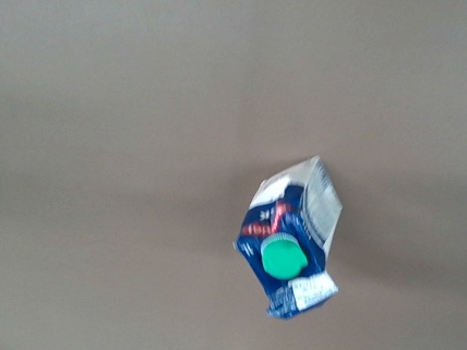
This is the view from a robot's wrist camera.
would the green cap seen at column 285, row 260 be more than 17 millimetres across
Yep.
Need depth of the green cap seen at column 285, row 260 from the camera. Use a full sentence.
The green cap seen at column 285, row 260 lies at roughly 323 millimetres from the camera.
